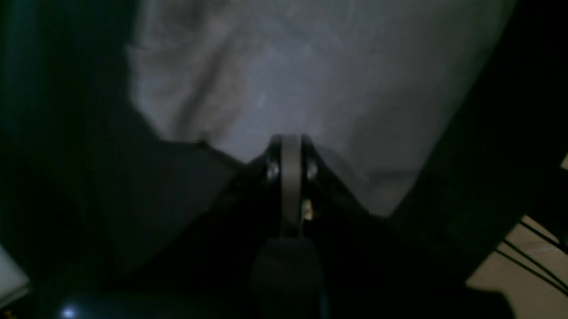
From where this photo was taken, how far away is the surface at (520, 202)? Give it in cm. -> 15.0 cm
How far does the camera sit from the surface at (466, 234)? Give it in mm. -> 165 mm
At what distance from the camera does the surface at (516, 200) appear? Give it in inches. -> 5.9 in
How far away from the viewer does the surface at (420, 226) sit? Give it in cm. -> 17.3 cm
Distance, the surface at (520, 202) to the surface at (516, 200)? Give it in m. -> 0.003 m
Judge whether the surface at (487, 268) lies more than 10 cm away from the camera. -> Yep
